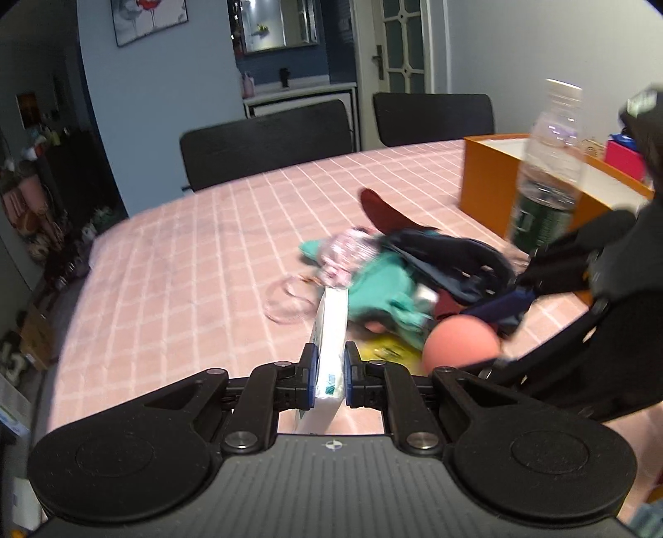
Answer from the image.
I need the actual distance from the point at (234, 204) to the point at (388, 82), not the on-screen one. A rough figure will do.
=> Around 69 inches.
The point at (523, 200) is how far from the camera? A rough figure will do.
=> Close to 10 inches.
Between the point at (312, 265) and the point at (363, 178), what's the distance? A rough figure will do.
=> Straight line: 11 inches.
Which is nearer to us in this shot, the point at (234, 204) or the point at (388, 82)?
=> The point at (234, 204), it seems.
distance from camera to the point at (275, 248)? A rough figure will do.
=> Estimated at 17 inches.
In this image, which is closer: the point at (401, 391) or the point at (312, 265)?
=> That's the point at (401, 391).
